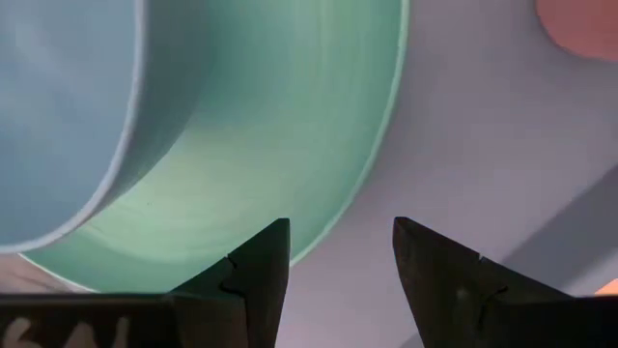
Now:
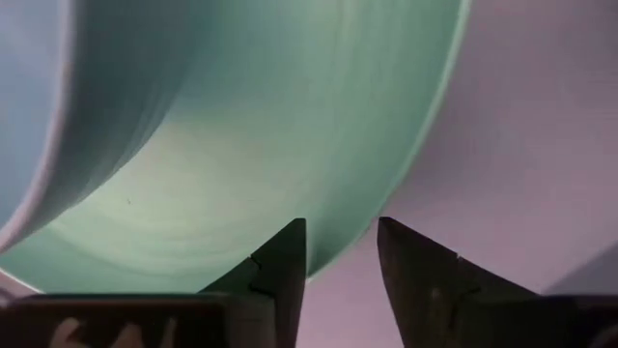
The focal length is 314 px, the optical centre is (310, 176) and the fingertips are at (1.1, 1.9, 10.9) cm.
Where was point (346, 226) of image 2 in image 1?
[325, 212]
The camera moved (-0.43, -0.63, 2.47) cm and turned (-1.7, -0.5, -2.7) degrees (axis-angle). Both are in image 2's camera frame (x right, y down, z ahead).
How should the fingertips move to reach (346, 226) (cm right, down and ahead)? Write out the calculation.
Same point in image 1: (325, 212)
Lens distortion: small
Corrected for the turn = (325, 212) rotated by (1.7, 0.5, 2.7) degrees = (326, 203)
Disparity in y = 203 - 226 = -23 px
Pixels from centre = 203 - 176 = 27 px
Depth = (focal length × move down - pixels from centre × move ahead) / disparity = (314 × (-0.63) - 27 × 2.47) / (-23) = (-197.82 - 66.69) / (-23) = -264.51 / (-23) = 11.5 cm
Right of the camera = (x - centre x) × depth / focal length = (346 - 310) × 11.5 / 314 = 1.3 cm
Down from the camera = (y - centre y) × depth / focal length = (226 - 176) × 11.5 / 314 = 1.8 cm
From the fingertips = (right, down, depth) - fingertips = (1.3, 1.8, 11.5) - (1.1, 1.9, 10.9) = (0.2, -0.1, 0.6) cm
Between the fingers? maybe
